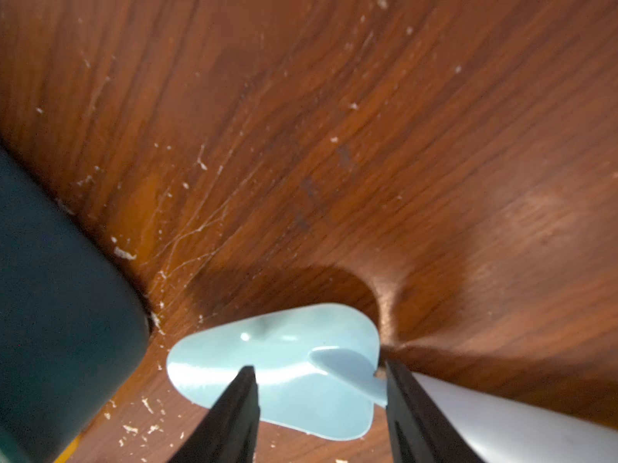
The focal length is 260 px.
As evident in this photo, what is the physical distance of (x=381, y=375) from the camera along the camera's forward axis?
108 millimetres

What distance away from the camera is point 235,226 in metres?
0.11

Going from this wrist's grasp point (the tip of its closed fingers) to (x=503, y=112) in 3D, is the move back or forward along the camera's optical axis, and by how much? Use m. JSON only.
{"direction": "back", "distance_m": 0.021}

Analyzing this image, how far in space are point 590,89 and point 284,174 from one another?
0.283 feet

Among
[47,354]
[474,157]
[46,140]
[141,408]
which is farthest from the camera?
[141,408]

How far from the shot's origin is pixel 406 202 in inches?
3.45

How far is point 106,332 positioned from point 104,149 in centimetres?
7.8

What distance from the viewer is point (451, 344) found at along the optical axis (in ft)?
0.33

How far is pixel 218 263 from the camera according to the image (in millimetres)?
118

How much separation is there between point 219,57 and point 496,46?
8.2cm

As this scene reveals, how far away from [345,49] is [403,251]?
0.207ft

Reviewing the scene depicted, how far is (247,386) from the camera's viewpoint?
8.2 centimetres

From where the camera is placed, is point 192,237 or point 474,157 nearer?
point 474,157

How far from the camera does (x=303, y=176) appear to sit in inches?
3.69

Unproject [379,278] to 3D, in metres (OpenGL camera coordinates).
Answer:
(0.027, -0.017, -0.099)

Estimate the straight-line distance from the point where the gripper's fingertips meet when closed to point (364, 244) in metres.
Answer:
0.05

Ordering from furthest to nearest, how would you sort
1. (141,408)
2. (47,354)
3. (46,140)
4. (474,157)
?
(141,408) → (46,140) → (47,354) → (474,157)

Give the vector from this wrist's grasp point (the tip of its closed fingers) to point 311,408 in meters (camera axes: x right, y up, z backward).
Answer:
(-0.003, -0.026, -0.027)

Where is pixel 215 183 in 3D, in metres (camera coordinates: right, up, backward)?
(-0.038, 0.018, -0.105)

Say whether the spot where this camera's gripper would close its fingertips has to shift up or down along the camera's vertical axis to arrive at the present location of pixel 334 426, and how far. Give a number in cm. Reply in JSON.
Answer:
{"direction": "down", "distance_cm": 3.3}

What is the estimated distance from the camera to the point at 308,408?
0.401ft

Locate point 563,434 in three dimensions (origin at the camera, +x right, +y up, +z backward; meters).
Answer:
(0.085, -0.063, -0.088)

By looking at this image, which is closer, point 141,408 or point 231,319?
point 231,319

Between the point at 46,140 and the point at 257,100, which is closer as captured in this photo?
the point at 257,100

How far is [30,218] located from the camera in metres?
0.12

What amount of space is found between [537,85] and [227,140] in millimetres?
95

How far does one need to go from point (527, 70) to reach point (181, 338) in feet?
0.58
